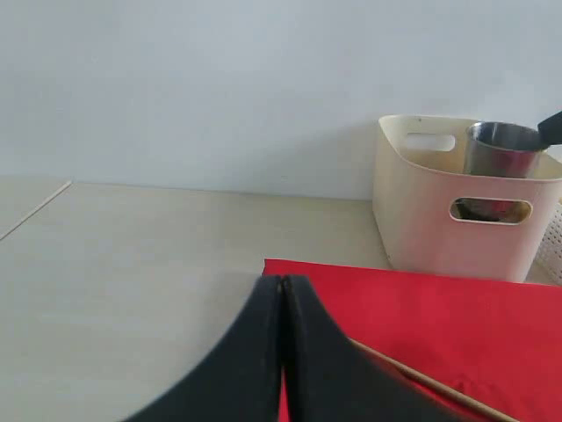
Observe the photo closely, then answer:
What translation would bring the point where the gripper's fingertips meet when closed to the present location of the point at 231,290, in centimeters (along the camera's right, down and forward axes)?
(-5.3, 7.4, 34.4)

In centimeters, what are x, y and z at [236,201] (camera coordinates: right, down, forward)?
(-6.6, 1.6, 66.5)

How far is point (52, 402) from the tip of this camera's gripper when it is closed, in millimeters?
303

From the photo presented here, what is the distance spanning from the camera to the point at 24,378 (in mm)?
351

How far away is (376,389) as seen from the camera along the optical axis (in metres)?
0.066

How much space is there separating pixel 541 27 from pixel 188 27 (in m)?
0.462

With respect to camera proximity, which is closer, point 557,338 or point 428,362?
point 428,362

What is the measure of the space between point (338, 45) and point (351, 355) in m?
0.562

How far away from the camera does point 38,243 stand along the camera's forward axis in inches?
21.06

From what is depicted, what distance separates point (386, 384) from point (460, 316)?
15.48 inches

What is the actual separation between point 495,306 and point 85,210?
0.532 m

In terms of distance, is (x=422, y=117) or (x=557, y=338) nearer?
(x=557, y=338)

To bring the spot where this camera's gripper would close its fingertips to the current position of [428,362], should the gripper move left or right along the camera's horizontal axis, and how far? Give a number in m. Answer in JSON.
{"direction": "right", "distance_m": 0.123}

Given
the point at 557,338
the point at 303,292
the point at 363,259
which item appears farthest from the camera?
the point at 363,259

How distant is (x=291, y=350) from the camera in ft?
0.294

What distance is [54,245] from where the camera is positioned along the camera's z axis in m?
0.532

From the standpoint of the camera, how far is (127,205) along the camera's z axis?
2.099 ft

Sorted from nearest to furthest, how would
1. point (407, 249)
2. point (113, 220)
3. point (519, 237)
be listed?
point (519, 237) < point (407, 249) < point (113, 220)

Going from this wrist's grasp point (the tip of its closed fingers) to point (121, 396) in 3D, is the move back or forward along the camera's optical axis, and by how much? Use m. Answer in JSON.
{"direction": "forward", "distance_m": 0.219}

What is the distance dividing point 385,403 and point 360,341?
1.119 feet

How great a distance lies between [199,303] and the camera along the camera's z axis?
442mm

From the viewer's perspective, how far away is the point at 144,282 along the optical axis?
18.58 inches

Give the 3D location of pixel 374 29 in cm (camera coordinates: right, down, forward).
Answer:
(12.6, -21.4, 57.5)

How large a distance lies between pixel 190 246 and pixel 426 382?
31.1cm

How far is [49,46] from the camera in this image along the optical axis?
609 mm

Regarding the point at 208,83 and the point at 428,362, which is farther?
the point at 208,83

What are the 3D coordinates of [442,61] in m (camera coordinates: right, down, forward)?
(0.221, -0.175, 0.591)
